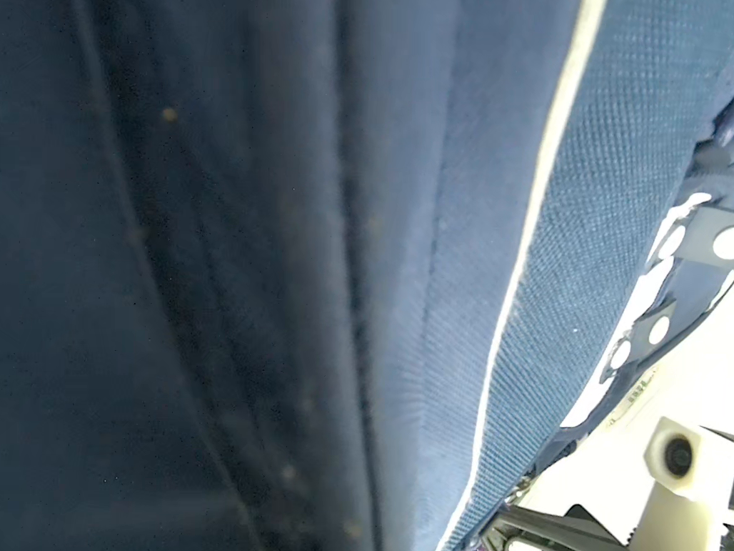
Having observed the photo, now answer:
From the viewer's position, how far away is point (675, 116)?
9.2 cm

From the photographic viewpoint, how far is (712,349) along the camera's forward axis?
0.616m

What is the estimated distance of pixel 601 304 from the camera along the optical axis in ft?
0.403

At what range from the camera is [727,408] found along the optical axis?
0.593 m

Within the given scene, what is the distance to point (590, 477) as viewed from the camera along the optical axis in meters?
0.660

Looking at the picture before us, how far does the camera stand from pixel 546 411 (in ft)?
0.489

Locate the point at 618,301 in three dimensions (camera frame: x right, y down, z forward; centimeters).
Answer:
(6.6, 0.7, 12.7)

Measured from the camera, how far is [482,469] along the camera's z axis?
139 millimetres

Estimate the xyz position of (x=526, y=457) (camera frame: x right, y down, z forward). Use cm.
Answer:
(5.4, 5.8, 15.9)

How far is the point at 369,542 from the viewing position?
2.96 inches

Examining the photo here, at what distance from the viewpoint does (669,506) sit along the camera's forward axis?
0.794 ft
